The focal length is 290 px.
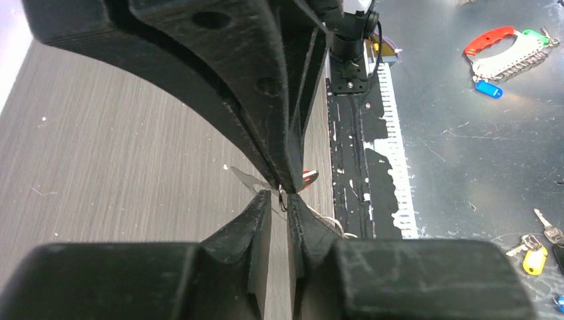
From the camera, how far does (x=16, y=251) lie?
0.498 meters

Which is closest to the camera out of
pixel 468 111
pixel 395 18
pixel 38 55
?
pixel 468 111

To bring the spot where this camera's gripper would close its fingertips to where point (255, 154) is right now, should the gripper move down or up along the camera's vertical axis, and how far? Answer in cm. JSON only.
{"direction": "up", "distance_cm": 2.1}

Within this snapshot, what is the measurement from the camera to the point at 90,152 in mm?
563

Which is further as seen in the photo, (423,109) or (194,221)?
(423,109)

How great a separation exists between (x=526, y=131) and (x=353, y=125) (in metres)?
0.299

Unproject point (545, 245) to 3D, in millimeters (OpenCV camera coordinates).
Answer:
(395, 126, 427)

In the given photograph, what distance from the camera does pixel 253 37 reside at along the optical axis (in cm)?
6.3

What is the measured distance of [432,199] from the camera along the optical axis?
46.9 cm

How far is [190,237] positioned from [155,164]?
0.526 ft

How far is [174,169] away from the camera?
53.3cm

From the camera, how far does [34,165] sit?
0.563m

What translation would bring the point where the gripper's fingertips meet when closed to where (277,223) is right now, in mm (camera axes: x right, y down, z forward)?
(-6, 85, 330)

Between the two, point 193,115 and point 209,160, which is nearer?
point 209,160

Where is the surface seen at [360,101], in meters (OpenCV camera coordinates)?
(0.152, -0.116, 0.551)

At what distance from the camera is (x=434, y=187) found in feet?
1.563

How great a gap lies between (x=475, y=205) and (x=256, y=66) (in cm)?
50.8

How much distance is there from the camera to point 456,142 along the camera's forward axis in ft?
1.650

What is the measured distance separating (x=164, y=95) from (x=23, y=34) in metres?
0.450

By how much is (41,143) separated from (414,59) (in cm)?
77.8

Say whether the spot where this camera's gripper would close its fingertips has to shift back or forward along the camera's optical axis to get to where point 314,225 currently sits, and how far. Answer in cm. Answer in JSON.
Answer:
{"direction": "back", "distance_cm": 5.3}

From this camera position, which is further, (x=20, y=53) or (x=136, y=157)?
(x=20, y=53)

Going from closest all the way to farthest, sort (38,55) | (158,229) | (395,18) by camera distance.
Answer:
(158,229)
(395,18)
(38,55)

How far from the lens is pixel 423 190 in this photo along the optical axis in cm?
47.6

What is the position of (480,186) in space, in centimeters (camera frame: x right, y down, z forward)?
(32.8, 4.0, 47.0)

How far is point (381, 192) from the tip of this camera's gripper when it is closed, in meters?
0.374

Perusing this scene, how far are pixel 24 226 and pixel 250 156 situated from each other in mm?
609
